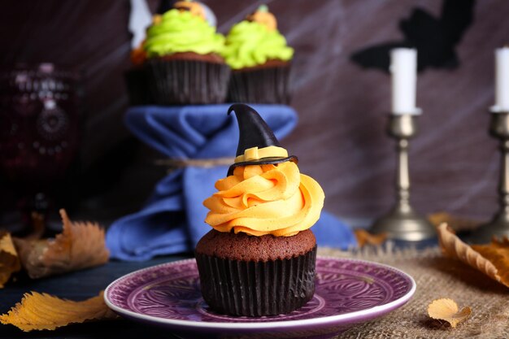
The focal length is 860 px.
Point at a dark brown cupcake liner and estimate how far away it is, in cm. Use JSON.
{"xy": [257, 284], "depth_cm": 49.0}
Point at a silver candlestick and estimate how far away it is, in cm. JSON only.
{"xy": [403, 210], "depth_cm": 75.8}
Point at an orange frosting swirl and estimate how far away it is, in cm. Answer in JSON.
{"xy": [265, 201], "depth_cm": 49.4}
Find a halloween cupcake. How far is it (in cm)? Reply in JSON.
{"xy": [260, 229], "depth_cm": 48.8}
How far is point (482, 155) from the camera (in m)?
0.809
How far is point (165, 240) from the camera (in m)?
0.676
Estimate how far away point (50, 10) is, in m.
0.834
